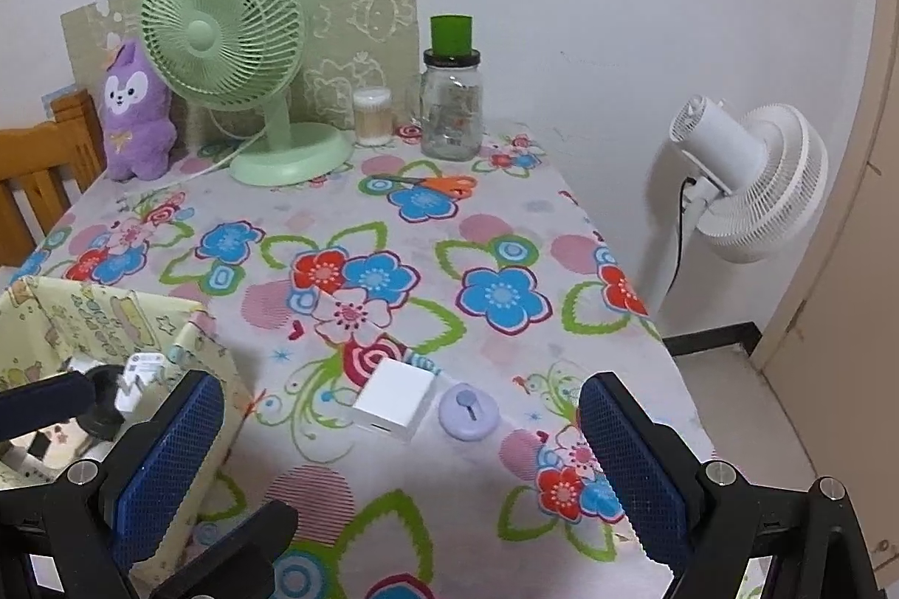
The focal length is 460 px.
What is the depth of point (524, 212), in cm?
48.5
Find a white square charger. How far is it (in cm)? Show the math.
Position in the image: (394, 400)
Endpoints: (363, 388), (427, 410)
Apparent size = √((427 - 363)² + (410 - 388)²) = 68 px
Physical size ≈ 4.4 cm
Depth = focal length × physical size / apparent size = 460 × 4.4 / 68 = 29.8 cm
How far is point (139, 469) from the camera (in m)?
0.069
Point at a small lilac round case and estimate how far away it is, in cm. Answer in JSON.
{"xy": [469, 411], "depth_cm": 28.2}
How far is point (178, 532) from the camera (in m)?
0.202
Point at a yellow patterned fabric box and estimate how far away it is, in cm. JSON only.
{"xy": [108, 316], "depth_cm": 26.7}
